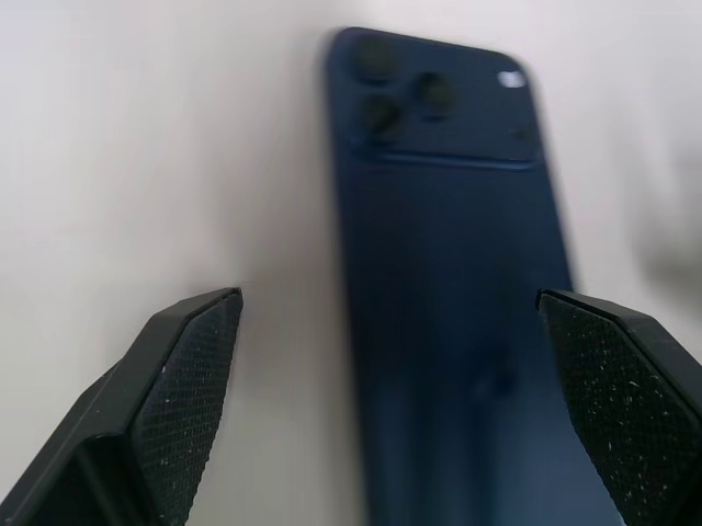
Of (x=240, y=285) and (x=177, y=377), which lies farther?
(x=240, y=285)

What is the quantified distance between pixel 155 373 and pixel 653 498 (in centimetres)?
7.6

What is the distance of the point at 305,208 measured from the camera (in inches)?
4.44

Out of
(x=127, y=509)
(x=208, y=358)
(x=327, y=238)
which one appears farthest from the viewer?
(x=327, y=238)

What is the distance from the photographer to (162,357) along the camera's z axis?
0.214ft

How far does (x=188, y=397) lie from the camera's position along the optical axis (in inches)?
2.80

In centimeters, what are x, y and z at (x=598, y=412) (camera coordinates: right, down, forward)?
(4.5, 2.7, 7.7)

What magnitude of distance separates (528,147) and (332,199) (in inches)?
2.63

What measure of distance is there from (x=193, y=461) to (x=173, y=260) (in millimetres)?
46

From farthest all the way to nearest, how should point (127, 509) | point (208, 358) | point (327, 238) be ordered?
point (327, 238), point (208, 358), point (127, 509)

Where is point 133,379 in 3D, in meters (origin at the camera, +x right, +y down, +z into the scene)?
(-0.032, 0.017, 0.062)

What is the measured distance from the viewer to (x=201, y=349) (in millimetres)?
77

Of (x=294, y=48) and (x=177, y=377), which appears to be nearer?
(x=177, y=377)

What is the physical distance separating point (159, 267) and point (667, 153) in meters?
0.191

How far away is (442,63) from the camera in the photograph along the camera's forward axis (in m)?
0.128

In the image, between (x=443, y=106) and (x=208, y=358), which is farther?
(x=443, y=106)

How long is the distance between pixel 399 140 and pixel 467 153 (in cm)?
2.2

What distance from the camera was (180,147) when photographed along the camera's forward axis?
0.106m

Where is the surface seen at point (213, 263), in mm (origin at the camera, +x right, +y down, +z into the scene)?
(-33, 0, 102)

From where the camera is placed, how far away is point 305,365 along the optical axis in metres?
0.101

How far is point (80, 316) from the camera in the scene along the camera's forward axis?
9.2cm

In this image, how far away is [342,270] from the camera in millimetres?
110

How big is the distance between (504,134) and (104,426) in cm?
12.6
